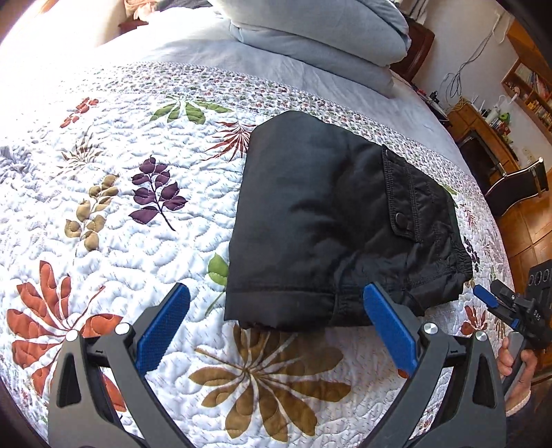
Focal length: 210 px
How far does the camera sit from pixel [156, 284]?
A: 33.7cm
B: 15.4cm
B
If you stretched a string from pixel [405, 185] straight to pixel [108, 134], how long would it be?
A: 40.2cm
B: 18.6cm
A
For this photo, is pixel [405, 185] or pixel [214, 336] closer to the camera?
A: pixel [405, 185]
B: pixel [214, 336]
B
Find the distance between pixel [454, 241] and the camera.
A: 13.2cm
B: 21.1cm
B
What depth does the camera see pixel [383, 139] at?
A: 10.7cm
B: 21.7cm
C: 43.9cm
C
